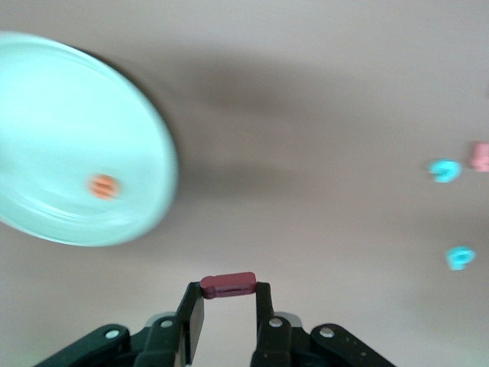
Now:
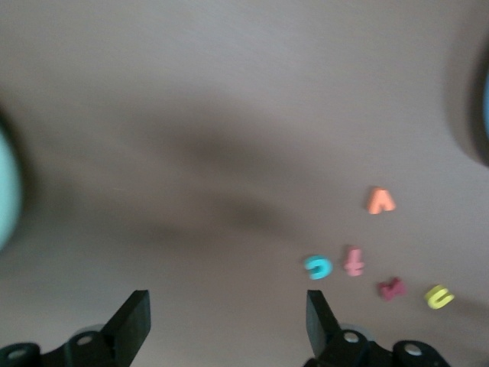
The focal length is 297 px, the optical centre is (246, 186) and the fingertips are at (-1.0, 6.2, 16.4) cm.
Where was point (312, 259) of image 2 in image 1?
[435, 162]
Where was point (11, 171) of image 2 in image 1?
[163, 134]
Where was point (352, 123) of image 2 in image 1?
out of view
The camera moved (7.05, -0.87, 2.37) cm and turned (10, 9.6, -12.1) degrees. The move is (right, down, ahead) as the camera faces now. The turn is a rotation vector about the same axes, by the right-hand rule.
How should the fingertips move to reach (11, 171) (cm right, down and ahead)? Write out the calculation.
Same point in image 1: (163, 134)
Lens distortion: small
Without the rotation = (163, 134) rotated by (-10, -9.6, 12.1) degrees = (117, 162)
Parallax in x = 117 - 11 = 106 px
Pixels from centre = 117 - 246 = -129 px
Depth = (focal length * move right - pixels from centre * move ahead) / parallax = (297 * 7.05 - (-129) * 2.37) / 106 = (2093.85 - (-305.73)) / 106 = 2399.58 / 106 = 22.6 cm
Right of the camera ~ -18.1 cm
Down from the camera ~ -1.2 cm
From the fingertips = (right, down, depth) - fingertips = (-18.1, -1.2, 22.6) - (-1.0, 6.2, 16.4) = (-17.1, -7.4, 6.2) cm
If I closed now, would that point be between the fingertips? no
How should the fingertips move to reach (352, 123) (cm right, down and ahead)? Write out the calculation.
Same point in image 1: out of view, so can't triangulate
Depth by eye ~ 25.8 cm
Right of the camera = (x - centre x) * depth / focal length = (352 - 246) * 25.8 / 297 = 9.2 cm
Down from the camera = (y - centre y) * depth / focal length = (123 - 186) * 25.8 / 297 = -5.5 cm
From the fingertips = (right, down, depth) - fingertips = (9.2, -5.5, 25.8) - (-1.0, 6.2, 16.4) = (10.2, -11.7, 9.4) cm
If I closed now, would that point be between the fingertips? no
